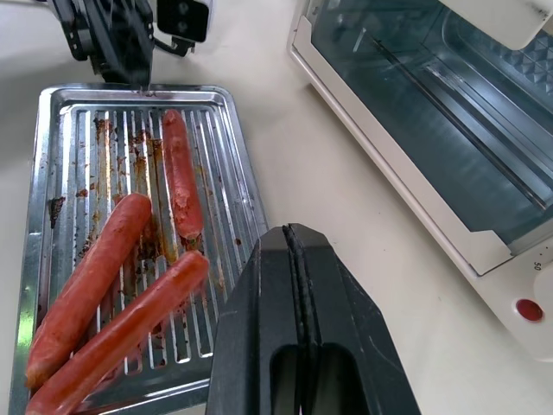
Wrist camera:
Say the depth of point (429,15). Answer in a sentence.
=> Its depth is about 0.340 meters.
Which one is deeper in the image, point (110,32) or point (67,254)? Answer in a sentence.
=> Point (110,32) is deeper.
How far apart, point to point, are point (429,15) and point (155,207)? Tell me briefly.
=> Around 0.326 meters.
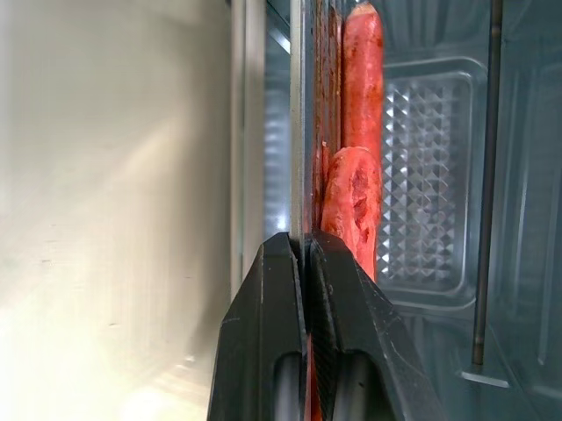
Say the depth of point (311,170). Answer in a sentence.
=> Its depth is about 0.094 meters.
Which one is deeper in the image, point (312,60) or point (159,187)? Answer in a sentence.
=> Point (159,187) is deeper.
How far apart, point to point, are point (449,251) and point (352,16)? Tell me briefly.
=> Around 0.217 meters.
